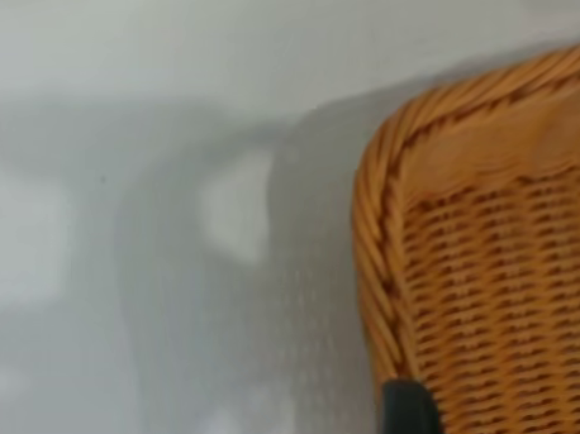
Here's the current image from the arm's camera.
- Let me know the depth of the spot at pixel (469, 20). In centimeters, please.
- 32.8cm
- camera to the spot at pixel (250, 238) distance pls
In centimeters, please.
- 31.2cm
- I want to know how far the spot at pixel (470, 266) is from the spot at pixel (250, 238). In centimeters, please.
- 9.0cm
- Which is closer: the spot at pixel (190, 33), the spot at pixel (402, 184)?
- the spot at pixel (402, 184)
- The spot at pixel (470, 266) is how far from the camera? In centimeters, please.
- 31.5cm
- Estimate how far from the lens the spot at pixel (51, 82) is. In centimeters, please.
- 29.5cm
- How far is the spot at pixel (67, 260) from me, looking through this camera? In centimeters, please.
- 29.8cm
